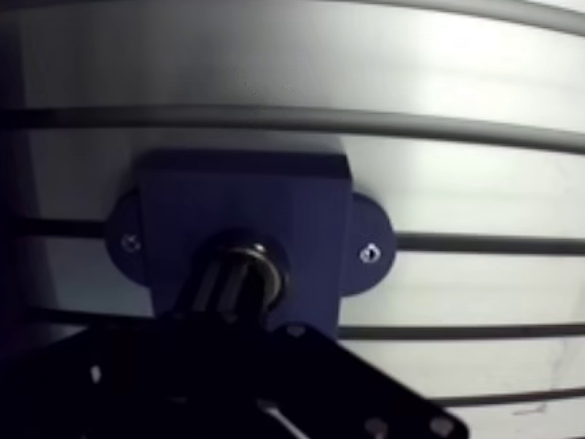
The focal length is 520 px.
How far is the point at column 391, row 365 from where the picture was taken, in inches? 9.7 in.
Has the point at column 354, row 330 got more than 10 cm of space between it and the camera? Yes.
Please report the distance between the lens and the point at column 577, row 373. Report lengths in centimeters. 25.1 cm.
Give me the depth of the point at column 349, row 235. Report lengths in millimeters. 200 mm.
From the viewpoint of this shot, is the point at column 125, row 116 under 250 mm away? Yes.
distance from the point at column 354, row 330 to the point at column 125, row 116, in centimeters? 14.1 cm.
